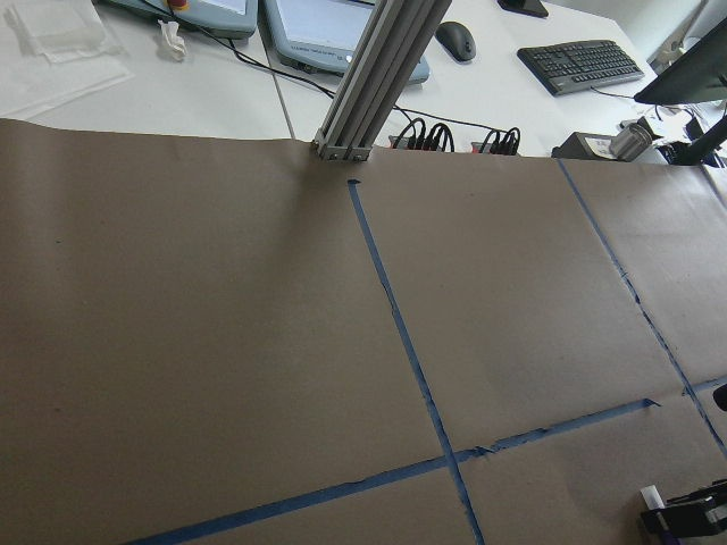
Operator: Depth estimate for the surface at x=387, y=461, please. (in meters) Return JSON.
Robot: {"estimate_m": 0.483}
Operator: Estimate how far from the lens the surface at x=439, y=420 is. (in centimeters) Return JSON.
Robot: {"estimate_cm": 52.5}
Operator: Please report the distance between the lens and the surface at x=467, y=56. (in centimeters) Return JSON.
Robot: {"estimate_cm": 111.7}
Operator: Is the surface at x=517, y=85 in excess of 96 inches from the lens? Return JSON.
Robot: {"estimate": false}
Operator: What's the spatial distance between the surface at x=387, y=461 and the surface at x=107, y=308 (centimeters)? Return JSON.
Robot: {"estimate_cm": 28.3}
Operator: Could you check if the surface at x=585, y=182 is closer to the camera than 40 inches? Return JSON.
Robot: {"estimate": true}
